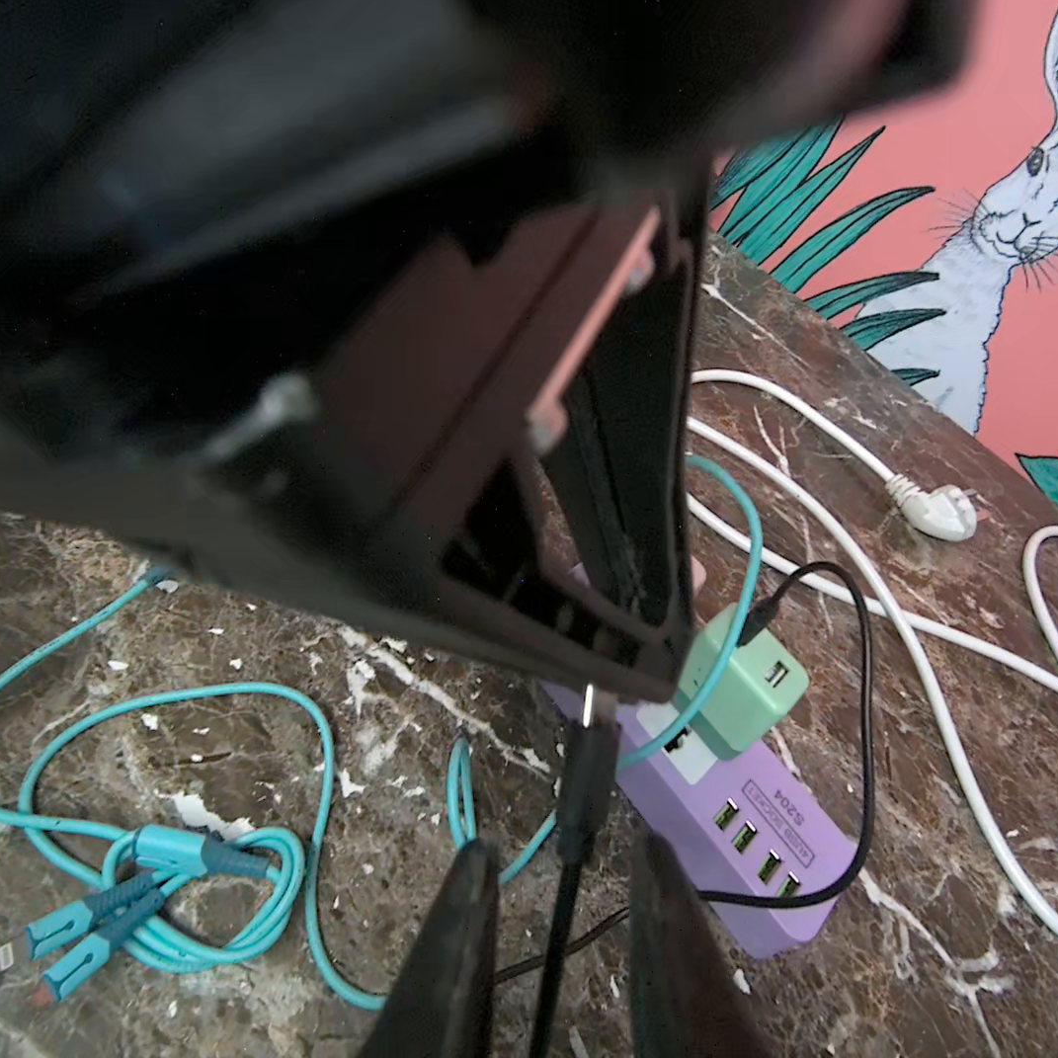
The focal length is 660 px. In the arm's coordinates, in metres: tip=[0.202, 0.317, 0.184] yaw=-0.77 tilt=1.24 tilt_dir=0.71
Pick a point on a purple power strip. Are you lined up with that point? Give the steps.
Purple power strip: pixel (747, 792)
Going straight down, the gripper lands at: (415, 1032)
Offset right in the image ~ 0.116 m
Offset up in the image ~ 0.072 m
Image right, in the arm's axes = (cos(yaw), sin(yaw)) = (cos(-0.77), sin(-0.77)) = (0.718, -0.696)
Image up, in the arm's axes = (-sin(yaw), cos(yaw)) = (0.696, 0.718)
Move = offset right * image right + offset up * image up = 0.116 * (0.718, -0.696) + 0.072 * (0.696, 0.718) = (0.133, -0.029) m
New position = tip + move = (0.202, 0.317) + (0.133, -0.029) = (0.335, 0.288) m
Length of the move = sqrt(0.133**2 + (-0.029)**2) = 0.136 m
Lined up (within 0.02 m)? 0.136 >= 0.02, so no
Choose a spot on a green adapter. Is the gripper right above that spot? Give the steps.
Green adapter: pixel (767, 681)
Going straight down, the gripper lands at: (415, 1032)
Offset right in the image ~ 0.104 m
Offset up in the image ~ 0.091 m
Image right, in the arm's axes = (cos(yaw), sin(yaw)) = (cos(-0.77), sin(-0.77)) = (0.718, -0.696)
Image up, in the arm's axes = (-sin(yaw), cos(yaw)) = (0.696, 0.718)
Move = offset right * image right + offset up * image up = 0.104 * (0.718, -0.696) + 0.091 * (0.696, 0.718) = (0.138, -0.007) m
New position = tip + move = (0.202, 0.317) + (0.138, -0.007) = (0.340, 0.310) m
Length of the move = sqrt(0.138**2 + (-0.007)**2) = 0.138 m
Lined up (within 0.02 m)? 0.138 >= 0.02, so no
